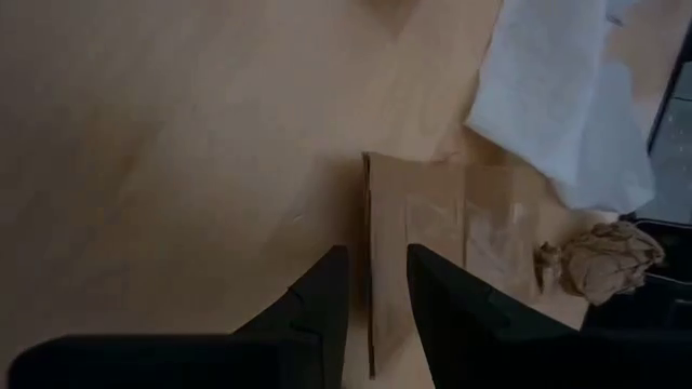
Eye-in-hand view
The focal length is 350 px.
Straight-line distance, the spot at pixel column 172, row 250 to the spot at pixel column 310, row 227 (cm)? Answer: 4cm
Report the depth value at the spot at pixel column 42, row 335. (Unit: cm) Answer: 8cm
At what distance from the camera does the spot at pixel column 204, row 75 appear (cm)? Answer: 10cm
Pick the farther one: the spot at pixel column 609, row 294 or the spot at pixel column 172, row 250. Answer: the spot at pixel column 609, row 294
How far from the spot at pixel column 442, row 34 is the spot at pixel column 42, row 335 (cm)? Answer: 17cm
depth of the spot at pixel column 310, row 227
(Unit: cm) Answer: 12cm
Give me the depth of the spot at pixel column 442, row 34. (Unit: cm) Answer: 15cm
